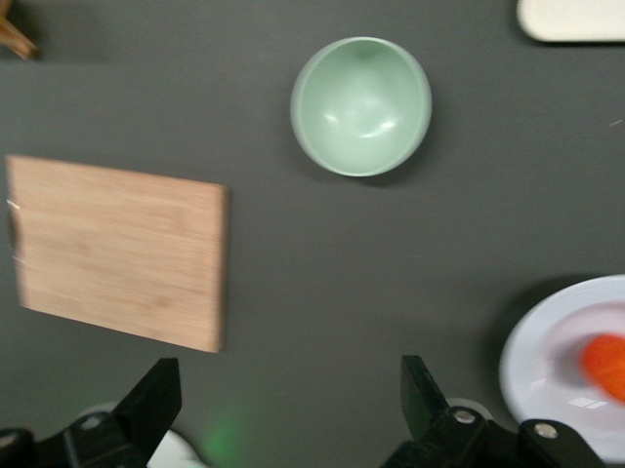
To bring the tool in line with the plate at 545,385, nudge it right.
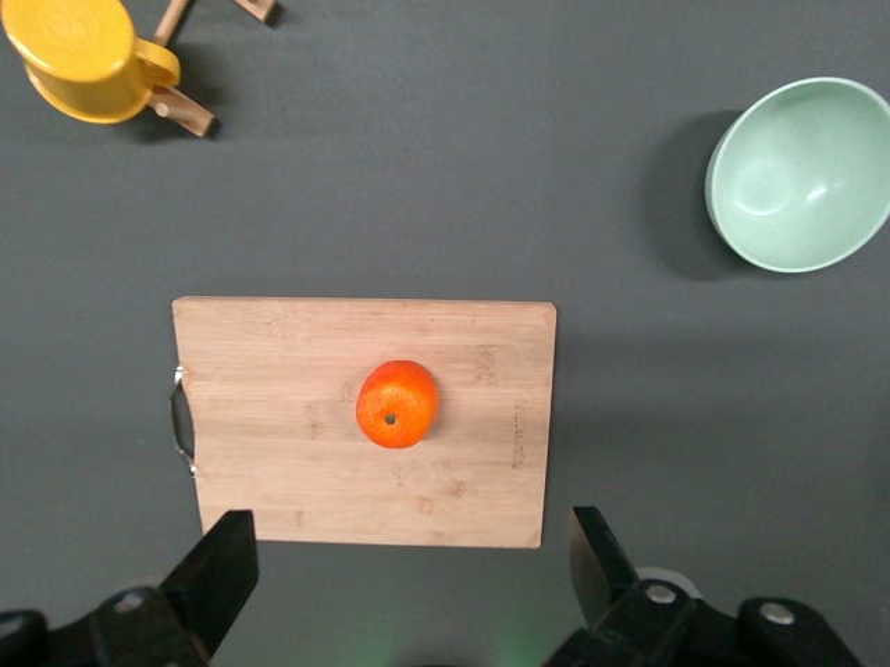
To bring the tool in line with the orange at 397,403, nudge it left.
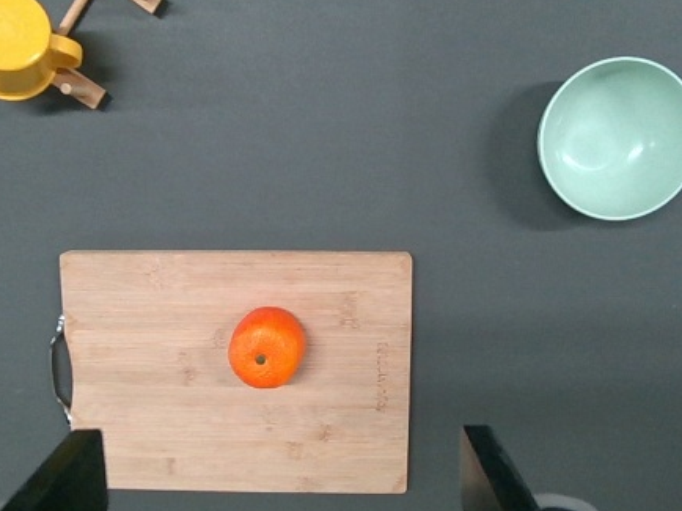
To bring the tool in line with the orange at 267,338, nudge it left.
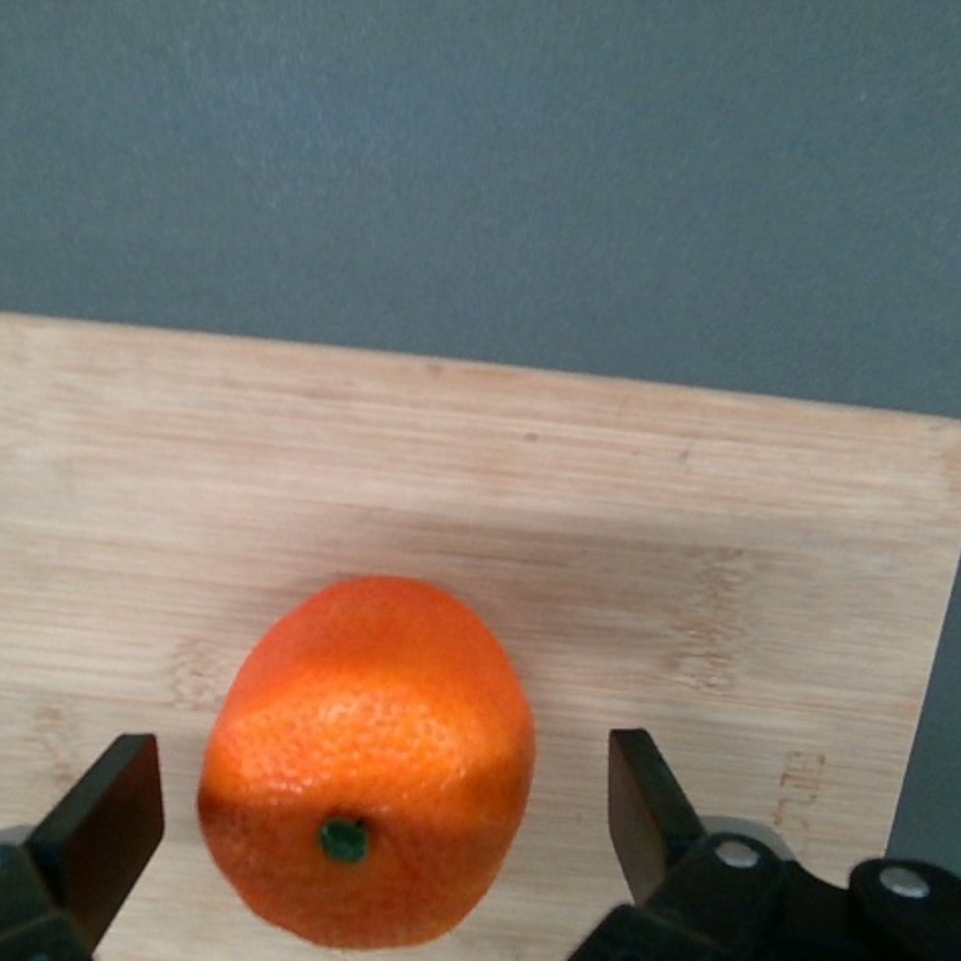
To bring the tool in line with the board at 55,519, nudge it left.
